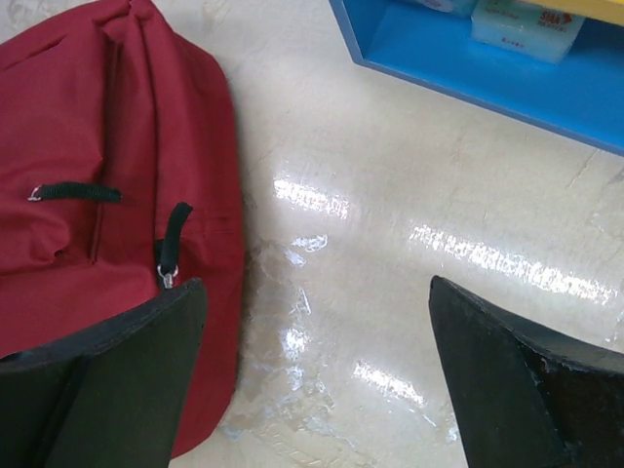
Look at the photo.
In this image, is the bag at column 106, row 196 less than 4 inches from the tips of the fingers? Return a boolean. false
